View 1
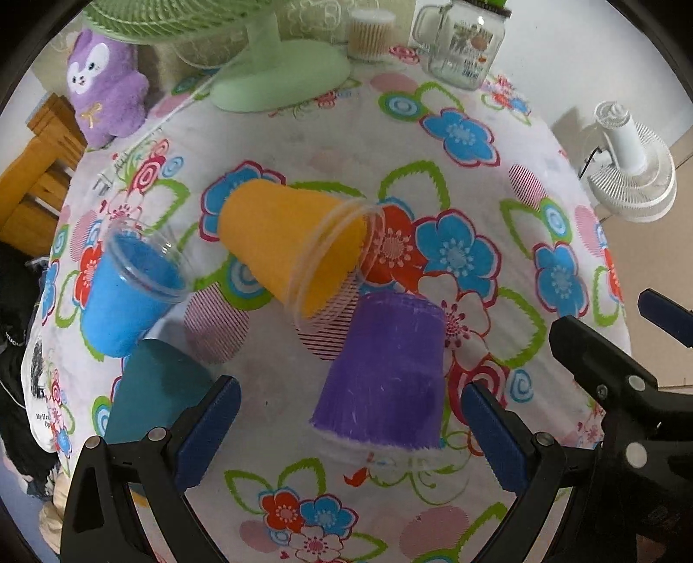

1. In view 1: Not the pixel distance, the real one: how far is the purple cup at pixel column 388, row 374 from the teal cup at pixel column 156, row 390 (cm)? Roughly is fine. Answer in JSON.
{"estimate_cm": 12}
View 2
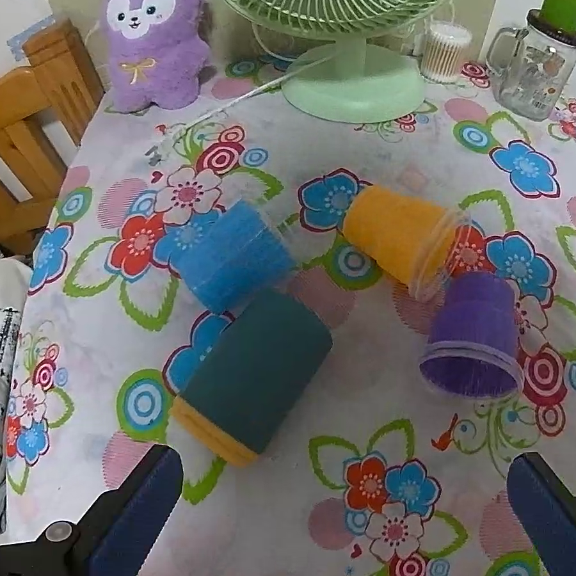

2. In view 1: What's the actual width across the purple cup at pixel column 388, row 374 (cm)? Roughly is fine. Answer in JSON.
{"estimate_cm": 5}
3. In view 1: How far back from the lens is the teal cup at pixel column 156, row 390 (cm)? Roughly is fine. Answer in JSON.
{"estimate_cm": 11}
